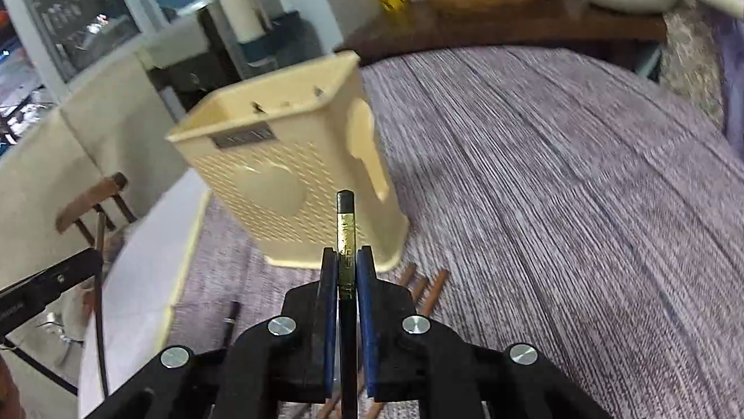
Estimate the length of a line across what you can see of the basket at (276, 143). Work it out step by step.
True size ≈ 16.5 cm
Edges: (257, 78), (314, 268)
Apparent size = sqrt((314 - 257)^2 + (268 - 78)^2) = 198 px
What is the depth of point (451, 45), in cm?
67.5
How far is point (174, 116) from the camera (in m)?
1.012
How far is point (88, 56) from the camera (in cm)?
81.1
